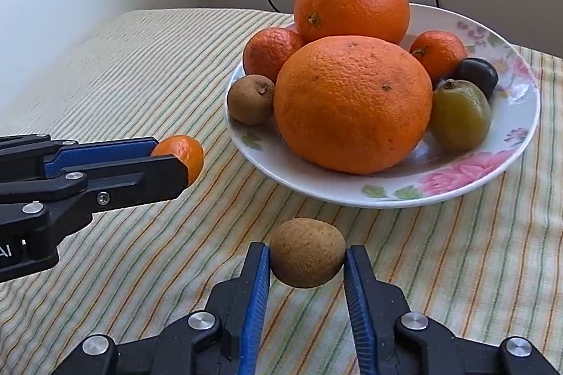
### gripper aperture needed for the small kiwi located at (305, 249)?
about 2.4 cm

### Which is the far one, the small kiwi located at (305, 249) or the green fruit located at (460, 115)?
the green fruit

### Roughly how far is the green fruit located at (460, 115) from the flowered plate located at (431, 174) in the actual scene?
about 3.1 cm

